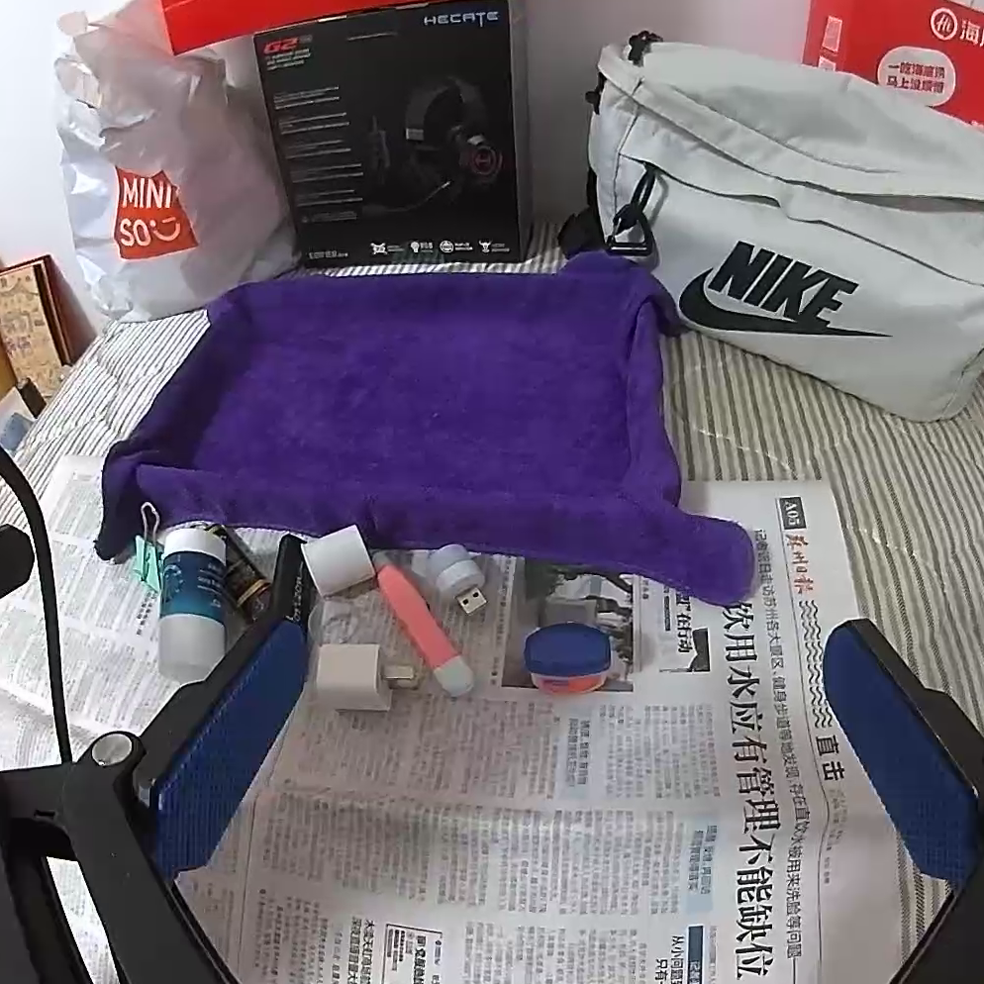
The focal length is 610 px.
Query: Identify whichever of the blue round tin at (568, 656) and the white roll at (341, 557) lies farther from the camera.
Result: The white roll.
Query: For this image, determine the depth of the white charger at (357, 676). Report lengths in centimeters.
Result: 24cm.
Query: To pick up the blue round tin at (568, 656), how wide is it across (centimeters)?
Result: 4cm.
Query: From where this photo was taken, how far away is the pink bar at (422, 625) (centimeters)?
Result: 27cm.
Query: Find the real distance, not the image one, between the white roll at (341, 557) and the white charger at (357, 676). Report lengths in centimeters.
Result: 7cm.
